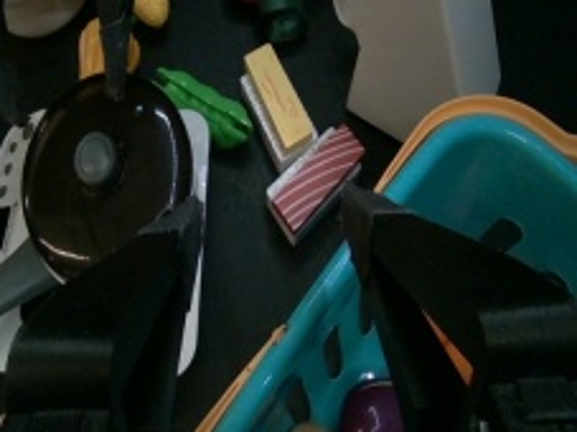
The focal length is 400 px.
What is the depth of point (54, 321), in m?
0.075
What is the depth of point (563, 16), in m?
0.388
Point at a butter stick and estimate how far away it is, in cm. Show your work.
Position in the image: (273, 87)
Edges: (265, 104), (292, 90)
Size in the image = sqrt((292 - 265)^2 + (104 - 90)^2) = 30 px
Physical size ≈ 2.5 cm
Distance = focal length * physical size / size in the image = 400 * 2.5 / 30 = 33.3 cm
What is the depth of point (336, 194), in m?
0.321
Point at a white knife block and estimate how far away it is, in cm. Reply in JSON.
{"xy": [428, 41], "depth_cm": 26.7}
